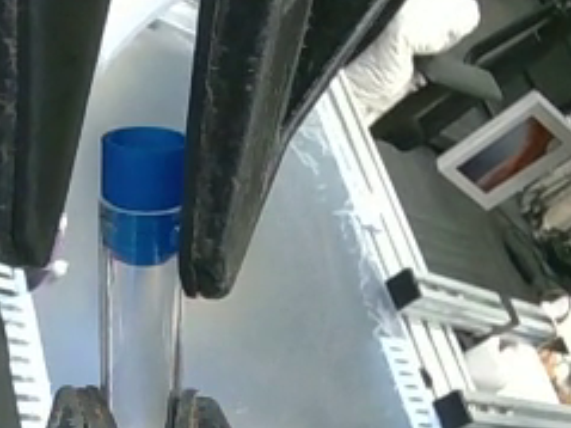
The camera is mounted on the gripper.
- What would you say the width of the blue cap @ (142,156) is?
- approx. 1.1cm
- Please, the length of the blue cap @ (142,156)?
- approx. 1.9cm
